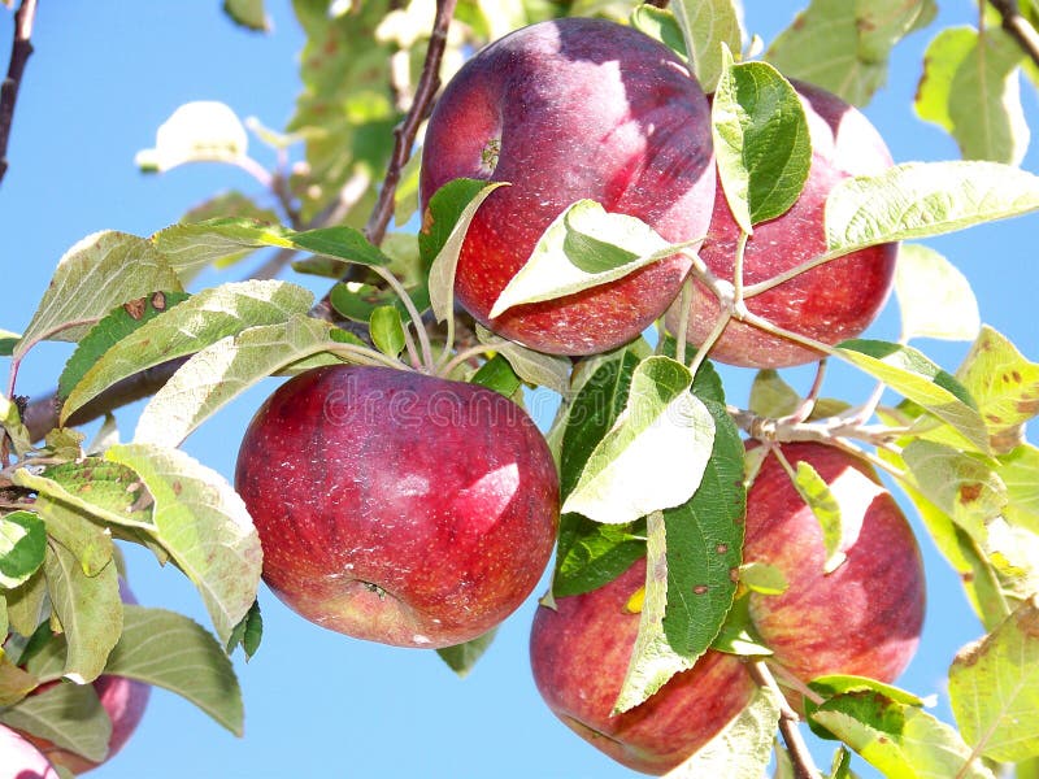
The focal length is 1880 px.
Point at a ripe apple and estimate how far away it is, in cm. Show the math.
Pixel: (570, 156)
Edge pixels: (565, 353), (578, 18)
Span in the image = √((578 − 565)² + (353 − 18)²) = 335 px
Physical span ≈ 8.1 cm
Distance = focal length × physical span / span in the image = 1880 × 8.1 / 335 = 45.5 cm
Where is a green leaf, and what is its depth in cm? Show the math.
Pixel: (705, 543)
Edge pixels: (687, 655), (724, 408)
Span in the image = √((724 − 687)² + (655 − 408)²) = 250 px
Physical span ≈ 5.9 cm
Distance = focal length × physical span / span in the image = 1880 × 5.9 / 250 = 44.4 cm
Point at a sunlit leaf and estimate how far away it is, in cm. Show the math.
Pixel: (201, 527)
Edge pixels: (144, 444), (248, 608)
Span in the image = √((248 − 144)² + (608 − 444)²) = 194 px
Physical span ≈ 4.3 cm
Distance = focal length × physical span / span in the image = 1880 × 4.3 / 194 = 41.7 cm
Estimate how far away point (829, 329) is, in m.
0.490
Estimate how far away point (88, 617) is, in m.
0.447
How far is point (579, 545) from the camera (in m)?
0.478
